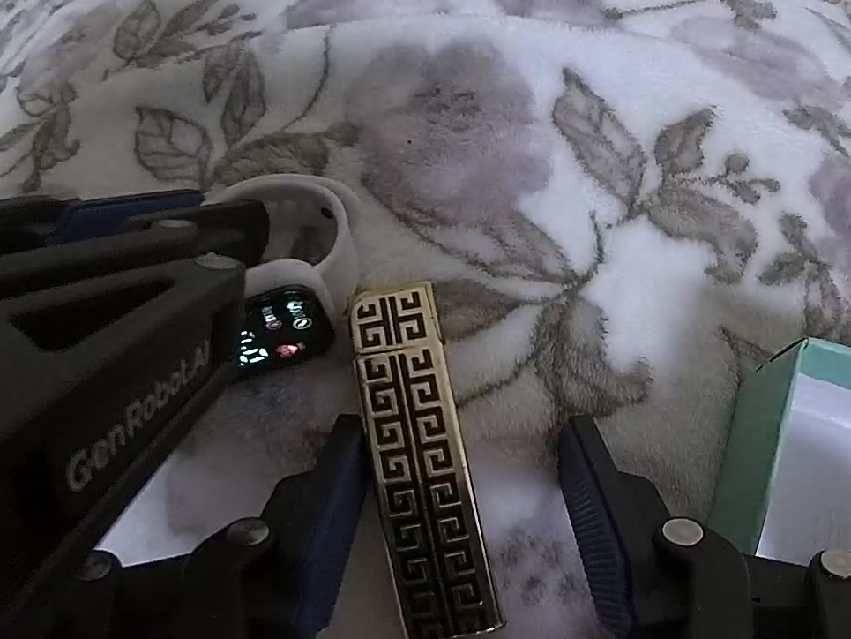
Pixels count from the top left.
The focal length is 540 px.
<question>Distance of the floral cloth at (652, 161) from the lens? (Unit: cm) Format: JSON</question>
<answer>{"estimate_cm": 15.7}</answer>
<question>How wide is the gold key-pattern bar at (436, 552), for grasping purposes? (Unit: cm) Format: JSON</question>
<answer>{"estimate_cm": 1.9}</answer>
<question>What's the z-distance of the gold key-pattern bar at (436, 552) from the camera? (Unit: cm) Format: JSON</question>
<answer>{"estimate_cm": 10.1}</answer>
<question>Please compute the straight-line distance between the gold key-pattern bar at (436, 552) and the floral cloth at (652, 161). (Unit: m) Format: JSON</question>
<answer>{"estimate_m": 0.125}</answer>
